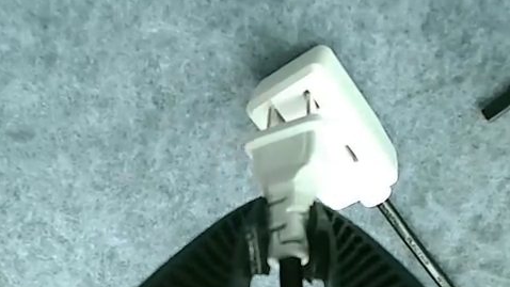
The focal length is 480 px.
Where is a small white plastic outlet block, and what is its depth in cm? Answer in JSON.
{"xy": [355, 157], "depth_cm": 15.1}
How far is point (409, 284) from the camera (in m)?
0.09
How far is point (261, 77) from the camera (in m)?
0.16
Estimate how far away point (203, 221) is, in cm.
19.3
